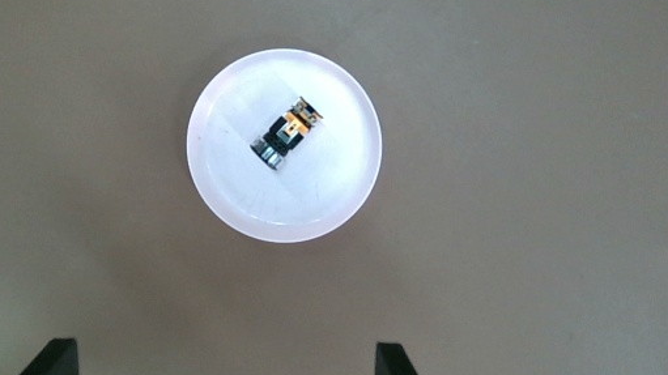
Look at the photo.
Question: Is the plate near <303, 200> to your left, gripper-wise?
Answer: No

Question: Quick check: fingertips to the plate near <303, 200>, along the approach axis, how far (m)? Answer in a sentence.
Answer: Counting only the direction the gripper points, the plate near <303, 200> is ahead of the jaw tips by 0.339 metres.

